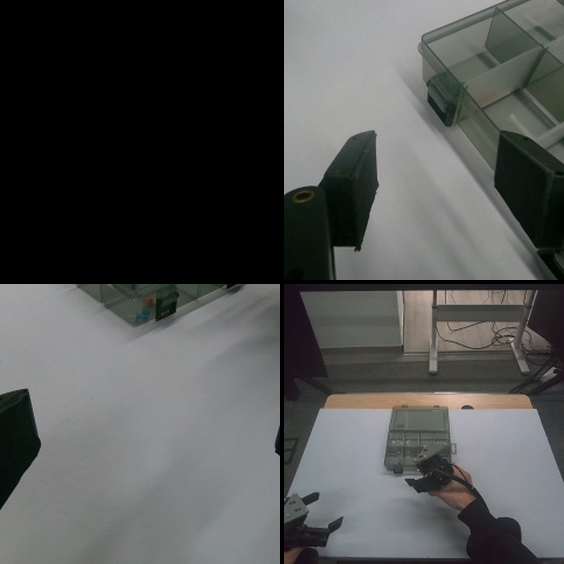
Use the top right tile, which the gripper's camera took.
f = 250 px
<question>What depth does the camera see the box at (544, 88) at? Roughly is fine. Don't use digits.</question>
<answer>Eighteen centimetres</answer>
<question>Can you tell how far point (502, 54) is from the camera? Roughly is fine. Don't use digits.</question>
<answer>Twenty centimetres</answer>
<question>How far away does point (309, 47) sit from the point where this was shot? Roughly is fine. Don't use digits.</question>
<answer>Twenty-two centimetres</answer>
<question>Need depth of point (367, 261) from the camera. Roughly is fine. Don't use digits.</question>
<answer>Fourteen centimetres</answer>
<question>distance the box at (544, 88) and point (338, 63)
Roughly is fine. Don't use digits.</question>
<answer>Sixteen centimetres</answer>
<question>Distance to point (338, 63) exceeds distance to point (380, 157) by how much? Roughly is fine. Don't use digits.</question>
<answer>Four centimetres</answer>
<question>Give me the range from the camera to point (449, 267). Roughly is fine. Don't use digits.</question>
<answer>Fourteen centimetres</answer>
